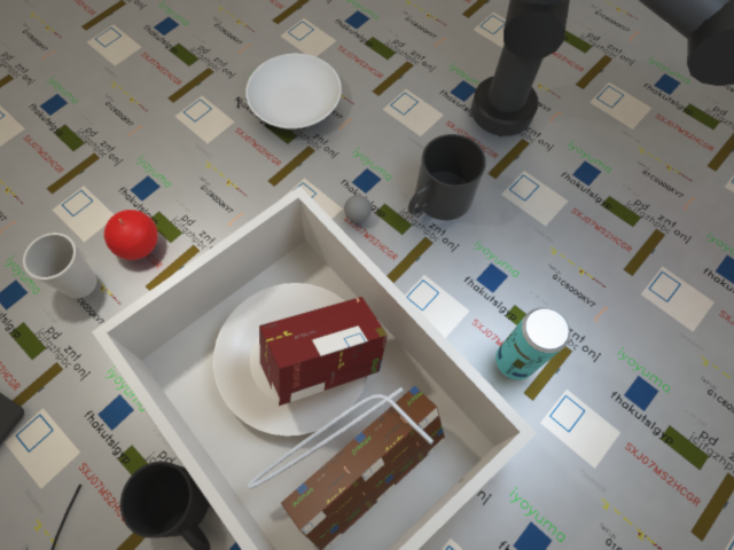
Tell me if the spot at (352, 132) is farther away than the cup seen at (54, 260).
yes
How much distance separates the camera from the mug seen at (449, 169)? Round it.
roughly 34 in
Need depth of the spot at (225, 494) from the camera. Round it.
roughly 23 in
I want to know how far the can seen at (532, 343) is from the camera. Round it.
roughly 24 in
